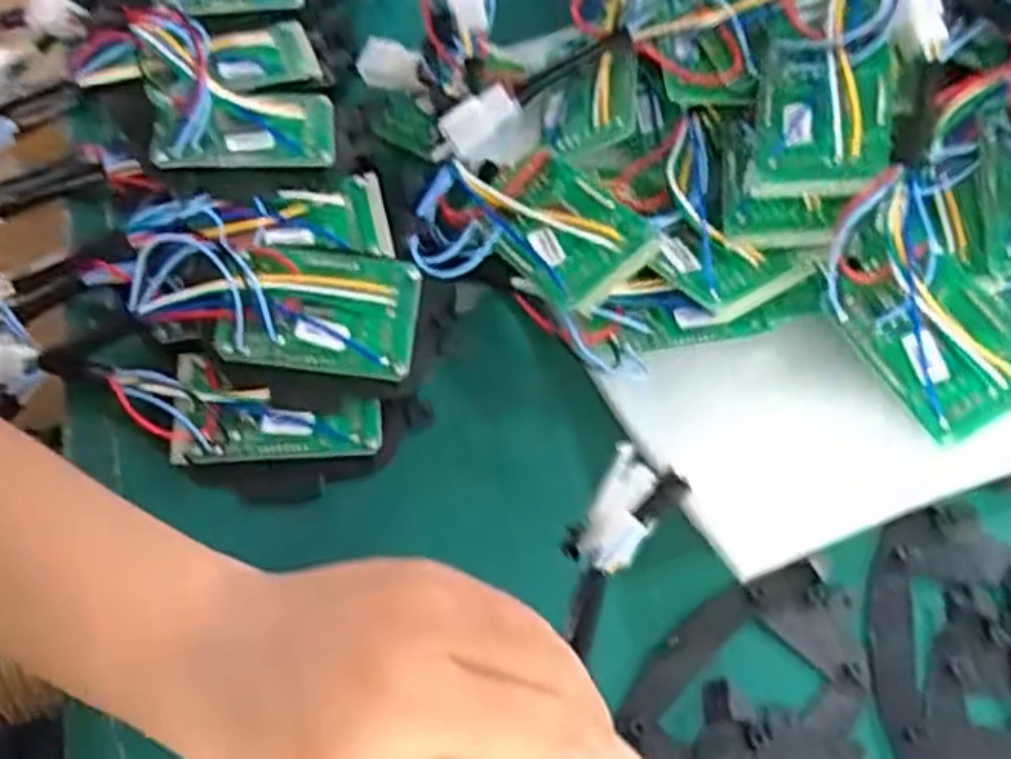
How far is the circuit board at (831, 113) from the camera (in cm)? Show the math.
Edge pixels: (753, 121), (894, 121)
Actual span: about 5.5 cm
Span in the image = 894 - 753 = 141 px
Focal length: about 900 px
Distance from the camera = focal length * actual span / span in the image = 900 * 5.5 / 141 = 35.1 cm
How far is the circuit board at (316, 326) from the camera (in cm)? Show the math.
Edge pixels: (216, 324), (415, 347)
Actual span: about 8.0 cm
Span in the image = sqrt((415 - 216)^2 + (347 - 324)^2) = 200 px
Distance from the camera = focal length * actual span / span in the image = 900 * 8.0 / 200 = 36.0 cm
